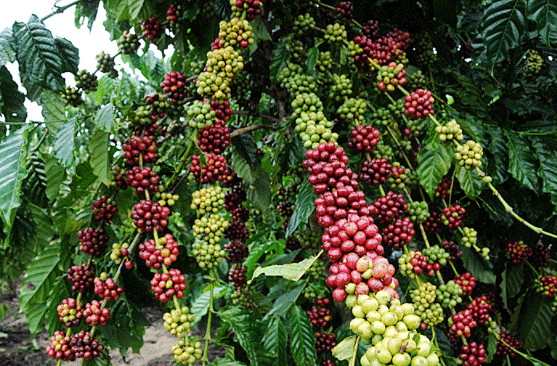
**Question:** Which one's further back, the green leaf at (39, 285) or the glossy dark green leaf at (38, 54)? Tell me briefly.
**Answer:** My answer is the green leaf.

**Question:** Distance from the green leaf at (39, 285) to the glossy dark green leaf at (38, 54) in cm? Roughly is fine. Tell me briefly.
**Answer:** Straight line: 36 centimeters.

